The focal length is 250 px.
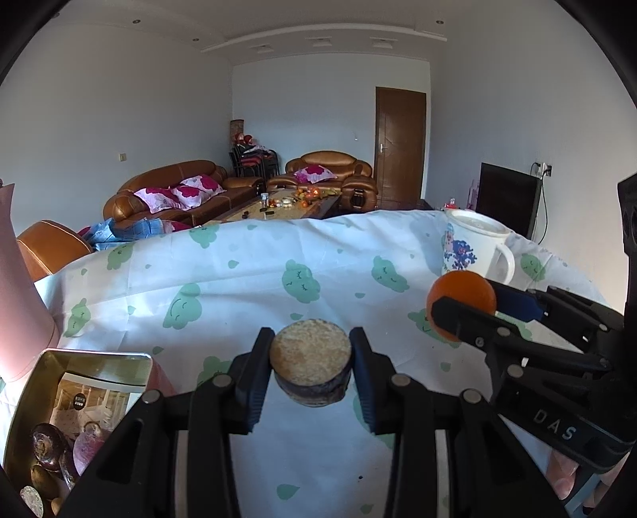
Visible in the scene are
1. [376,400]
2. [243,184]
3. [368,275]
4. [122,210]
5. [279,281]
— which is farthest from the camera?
[243,184]

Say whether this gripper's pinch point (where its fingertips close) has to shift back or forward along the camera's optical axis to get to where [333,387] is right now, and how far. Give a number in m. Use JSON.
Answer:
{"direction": "back", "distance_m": 0.036}

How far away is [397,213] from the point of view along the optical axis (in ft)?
1.271

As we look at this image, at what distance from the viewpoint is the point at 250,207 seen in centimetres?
186.1

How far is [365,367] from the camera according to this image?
86mm

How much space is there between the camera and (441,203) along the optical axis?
310.8 centimetres

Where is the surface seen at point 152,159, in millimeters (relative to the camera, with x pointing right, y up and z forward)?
(-1943, 1382, 2259)

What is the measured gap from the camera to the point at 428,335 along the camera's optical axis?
0.220 metres

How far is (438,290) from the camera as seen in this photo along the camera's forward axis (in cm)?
13.1

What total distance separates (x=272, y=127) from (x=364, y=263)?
4.298 meters

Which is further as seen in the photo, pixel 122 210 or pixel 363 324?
pixel 122 210

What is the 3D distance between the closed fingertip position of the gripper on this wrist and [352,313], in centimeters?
13.2

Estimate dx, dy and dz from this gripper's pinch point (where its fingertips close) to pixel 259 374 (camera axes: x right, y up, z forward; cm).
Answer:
(-2.0, -0.4, -4.5)

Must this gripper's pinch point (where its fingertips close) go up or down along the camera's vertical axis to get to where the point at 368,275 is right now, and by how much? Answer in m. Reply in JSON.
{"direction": "up", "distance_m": 0.032}

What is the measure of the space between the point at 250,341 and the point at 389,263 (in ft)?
0.723

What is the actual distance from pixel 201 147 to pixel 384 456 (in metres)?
4.013

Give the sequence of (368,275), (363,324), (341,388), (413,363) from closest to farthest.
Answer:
1. (341,388)
2. (413,363)
3. (363,324)
4. (368,275)

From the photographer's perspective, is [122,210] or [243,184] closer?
[122,210]

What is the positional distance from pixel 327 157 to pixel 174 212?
251.8 cm

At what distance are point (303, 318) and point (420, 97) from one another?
447.5 cm

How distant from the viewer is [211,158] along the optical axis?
3368mm

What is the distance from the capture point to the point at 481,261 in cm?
25.8

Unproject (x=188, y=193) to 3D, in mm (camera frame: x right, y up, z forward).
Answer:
(-1295, 835, 2237)

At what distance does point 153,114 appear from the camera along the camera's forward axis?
205.5 cm

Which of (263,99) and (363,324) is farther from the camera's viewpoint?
(263,99)

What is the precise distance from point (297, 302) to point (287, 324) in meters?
0.041

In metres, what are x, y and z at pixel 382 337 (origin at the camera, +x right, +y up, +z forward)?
(0.068, -0.062, 0.223)
